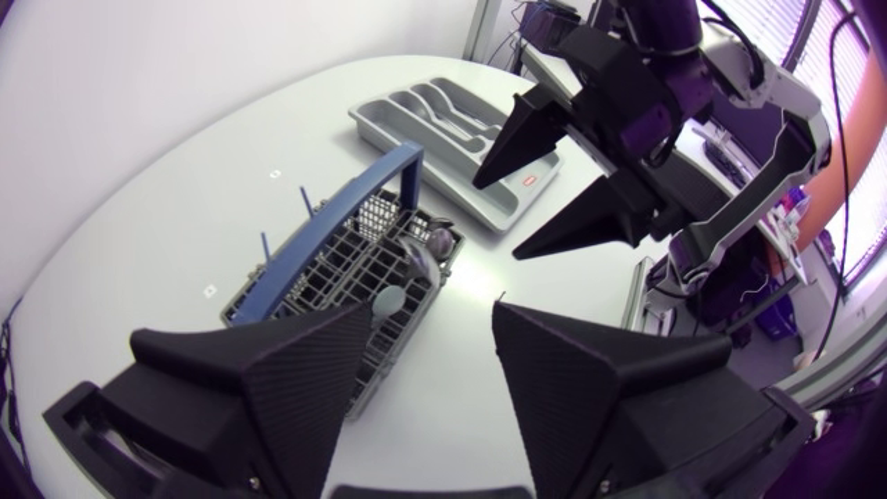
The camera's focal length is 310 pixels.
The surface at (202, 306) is 0 cm above the tabletop.
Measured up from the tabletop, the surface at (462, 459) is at 0 cm.
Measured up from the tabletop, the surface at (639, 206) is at 29 cm.
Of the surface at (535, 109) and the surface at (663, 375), the surface at (663, 375) is higher.
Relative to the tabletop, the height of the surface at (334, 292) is 12 cm.
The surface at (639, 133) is 31 cm above the tabletop.
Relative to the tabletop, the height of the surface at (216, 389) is 33 cm.
